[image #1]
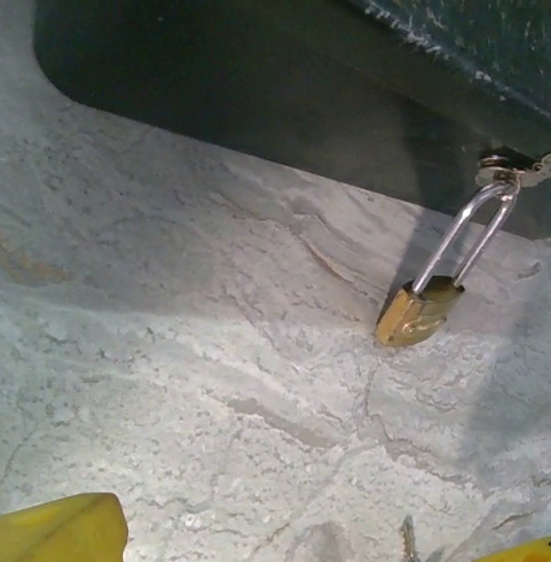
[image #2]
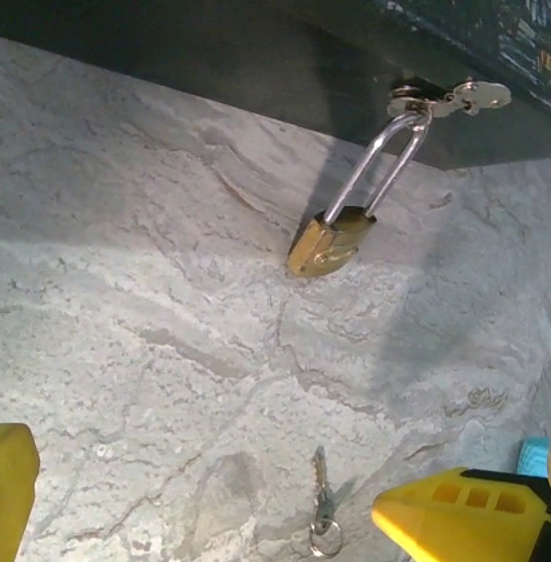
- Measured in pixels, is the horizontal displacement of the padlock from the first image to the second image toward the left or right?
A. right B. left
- B. left
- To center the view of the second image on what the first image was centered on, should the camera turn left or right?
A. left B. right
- A. left
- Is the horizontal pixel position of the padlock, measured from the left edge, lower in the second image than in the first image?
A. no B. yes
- B. yes
